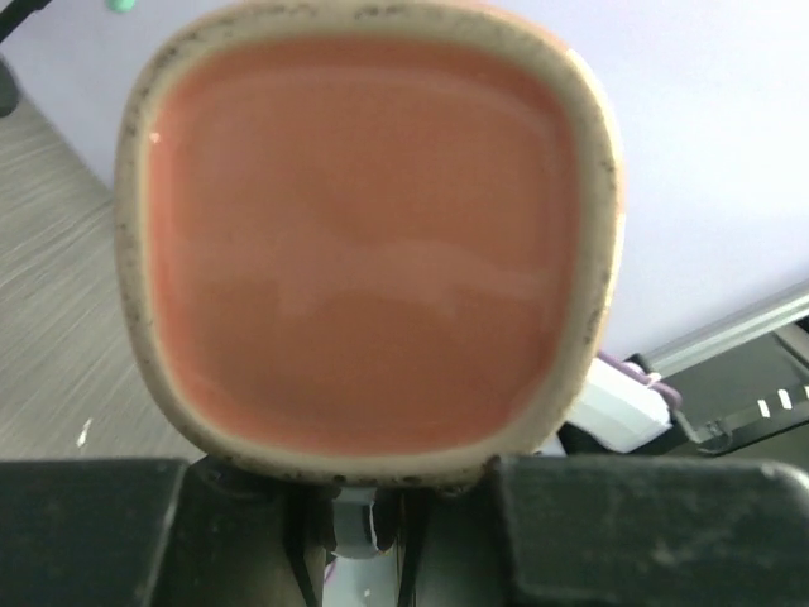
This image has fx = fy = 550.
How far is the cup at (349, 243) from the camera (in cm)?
6.0
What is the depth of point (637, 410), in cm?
42.4
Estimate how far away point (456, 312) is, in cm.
6.2
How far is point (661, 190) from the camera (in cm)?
66.1
